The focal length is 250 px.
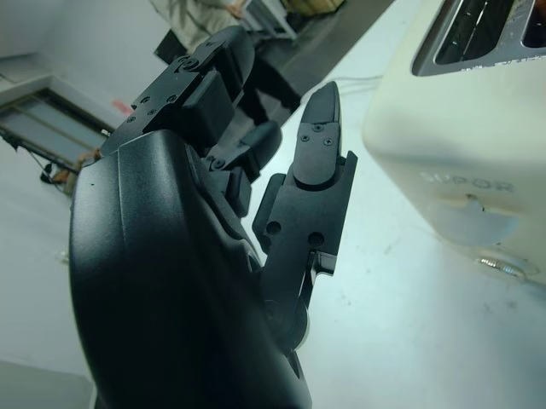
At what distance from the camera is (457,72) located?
0.11 metres

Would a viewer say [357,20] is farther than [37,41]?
No

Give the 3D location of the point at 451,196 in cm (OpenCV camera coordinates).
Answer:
(8.9, -0.1, 12.2)

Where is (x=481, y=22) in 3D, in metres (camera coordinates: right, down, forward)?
(0.126, -0.103, 0.144)

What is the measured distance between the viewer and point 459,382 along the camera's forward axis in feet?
0.57

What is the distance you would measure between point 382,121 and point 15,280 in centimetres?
196.5

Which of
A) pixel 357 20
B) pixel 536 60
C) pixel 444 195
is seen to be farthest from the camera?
pixel 357 20

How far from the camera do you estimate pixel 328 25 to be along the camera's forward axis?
2072mm

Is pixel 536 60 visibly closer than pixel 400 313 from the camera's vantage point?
Yes

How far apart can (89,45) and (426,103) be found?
143.70 inches

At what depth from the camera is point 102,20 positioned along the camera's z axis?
8.426 ft

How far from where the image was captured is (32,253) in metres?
1.52

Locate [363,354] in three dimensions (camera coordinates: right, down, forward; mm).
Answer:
(87, 141, 226)

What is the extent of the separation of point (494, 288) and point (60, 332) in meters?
1.85

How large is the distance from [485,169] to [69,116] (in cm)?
372.0

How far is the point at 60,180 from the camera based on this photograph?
191.7 cm

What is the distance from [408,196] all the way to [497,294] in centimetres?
11.1

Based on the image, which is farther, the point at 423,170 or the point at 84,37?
the point at 84,37

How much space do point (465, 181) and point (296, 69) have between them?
222.7 cm

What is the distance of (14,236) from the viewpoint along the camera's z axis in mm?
1512

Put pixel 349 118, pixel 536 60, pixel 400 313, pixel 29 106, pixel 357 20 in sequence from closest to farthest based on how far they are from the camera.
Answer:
pixel 536 60
pixel 400 313
pixel 349 118
pixel 357 20
pixel 29 106

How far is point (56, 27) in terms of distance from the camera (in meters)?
2.62

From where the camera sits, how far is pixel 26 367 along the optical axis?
3.744 ft
